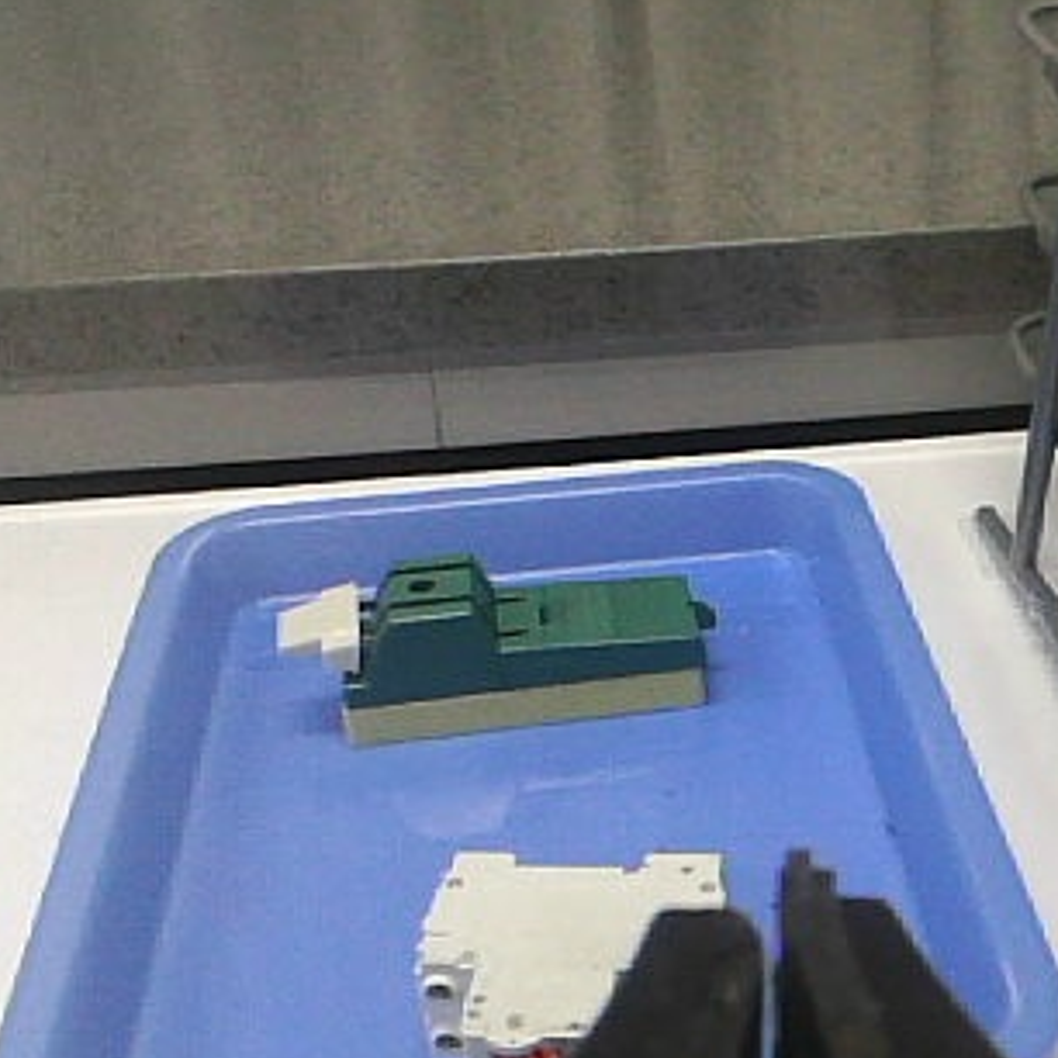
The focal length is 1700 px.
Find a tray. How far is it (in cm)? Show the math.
Pixel: (174, 1011)
Edges: (48, 885), (969, 753)
Apparent size = sqrt((969 - 48)**2 + (885 - 753)**2) = 930 px
Physical size ~ 25.8 cm
Distance from the camera = focal length * physical size / apparent size = 1700 * 25.8 / 930 = 47.2 cm
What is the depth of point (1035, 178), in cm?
71.4
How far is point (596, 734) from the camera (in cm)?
55.8
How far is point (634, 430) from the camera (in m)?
0.73
